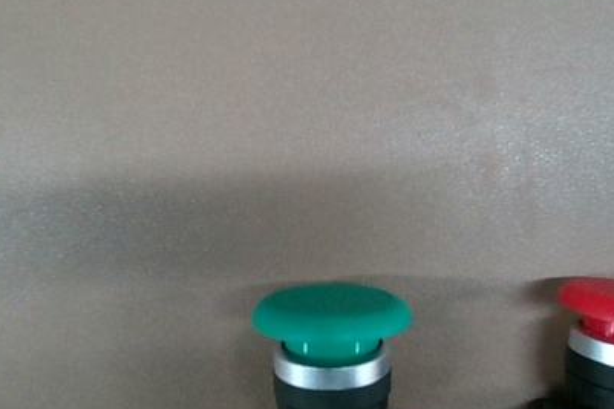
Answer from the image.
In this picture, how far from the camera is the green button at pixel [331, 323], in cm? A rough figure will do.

Looks like 14cm.

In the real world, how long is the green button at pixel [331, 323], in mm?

About 37mm, I think.

